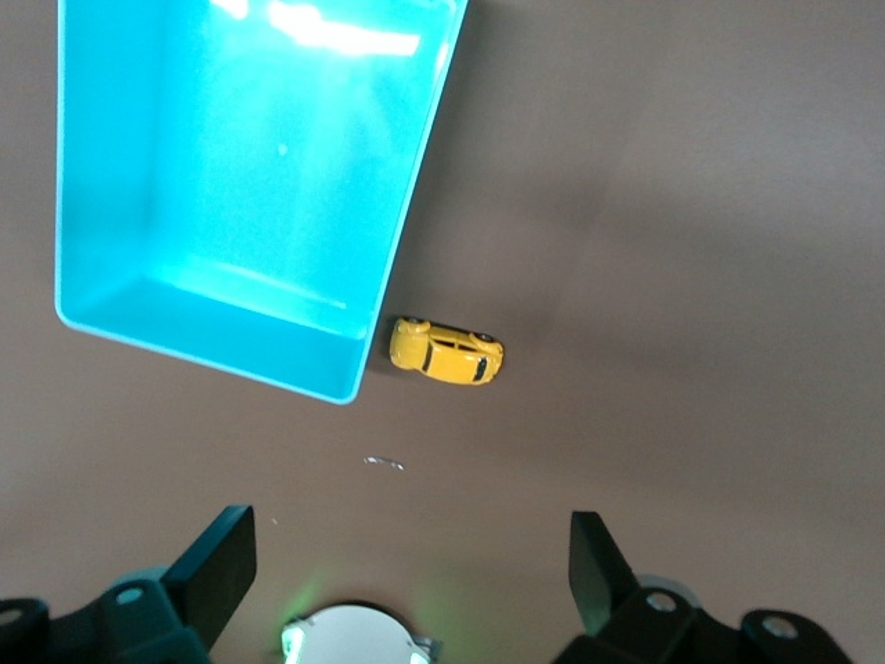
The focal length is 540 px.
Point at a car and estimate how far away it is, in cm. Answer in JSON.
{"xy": [447, 353], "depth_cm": 48.2}
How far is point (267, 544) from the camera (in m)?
0.63
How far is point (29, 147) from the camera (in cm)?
45.9
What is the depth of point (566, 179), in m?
0.45
